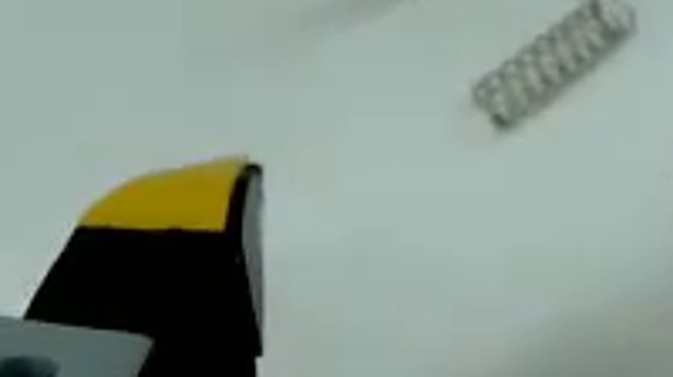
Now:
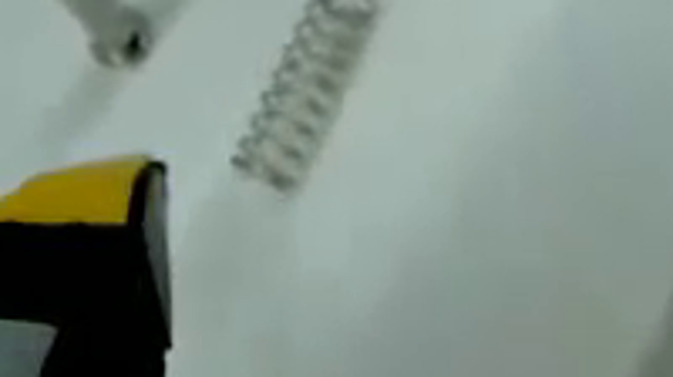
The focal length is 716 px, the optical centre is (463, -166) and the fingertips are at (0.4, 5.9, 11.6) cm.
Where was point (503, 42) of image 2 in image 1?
out of view
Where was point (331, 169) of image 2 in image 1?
[539, 131]
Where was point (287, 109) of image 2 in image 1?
[528, 73]
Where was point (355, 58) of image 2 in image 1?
[592, 62]
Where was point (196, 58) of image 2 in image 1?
[470, 7]
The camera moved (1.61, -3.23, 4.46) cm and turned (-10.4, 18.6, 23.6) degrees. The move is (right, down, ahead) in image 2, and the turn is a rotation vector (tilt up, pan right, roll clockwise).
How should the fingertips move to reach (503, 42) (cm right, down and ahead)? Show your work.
Match in image 1: out of view, so can't triangulate
Estimated depth ~ 17.3 cm
Right of the camera ~ 1.0 cm
Down from the camera ~ 5.2 cm
From the fingertips = (right, down, depth) - fingertips = (1.0, 5.2, 17.3) - (0.4, 5.9, 11.6) = (0.6, -0.7, 5.7) cm
Between the fingers? no
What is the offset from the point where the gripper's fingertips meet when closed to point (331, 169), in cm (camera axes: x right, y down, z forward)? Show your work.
Match in image 1: (539, 131)
Lens distortion: too large to triangulate
Estimated depth ~ 14.8 cm
Right of the camera ~ -3.0 cm
Down from the camera ~ 7.6 cm
From the fingertips = (right, down, depth) - fingertips = (-3.0, 7.6, 14.8) - (0.4, 5.9, 11.6) = (-3.4, 1.7, 3.2) cm
Between the fingers? no
